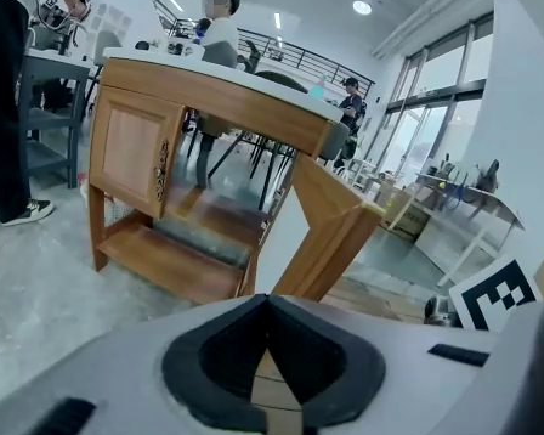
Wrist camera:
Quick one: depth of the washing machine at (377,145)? not visible
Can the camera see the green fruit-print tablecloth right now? no
What distance is pixel (225,283) from the camera at? 66.4 cm
Pixel (182,261) is how far from the camera? 66.0 cm
Is it more than 86 cm from the camera to the cabinet at (137,146)? no
